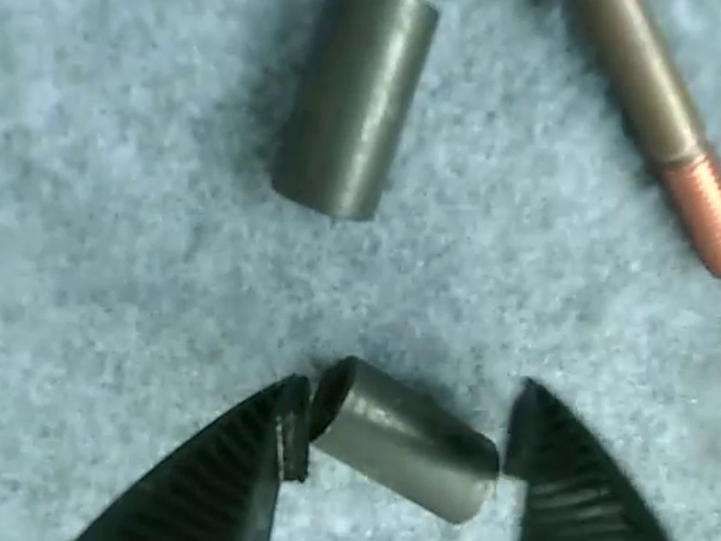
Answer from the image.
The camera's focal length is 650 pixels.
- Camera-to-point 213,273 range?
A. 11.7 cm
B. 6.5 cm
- A
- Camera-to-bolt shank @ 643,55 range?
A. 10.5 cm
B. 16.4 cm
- A
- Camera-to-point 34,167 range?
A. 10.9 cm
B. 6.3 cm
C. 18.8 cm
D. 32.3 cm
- A
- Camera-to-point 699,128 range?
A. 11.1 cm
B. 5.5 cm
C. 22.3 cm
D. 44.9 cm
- A
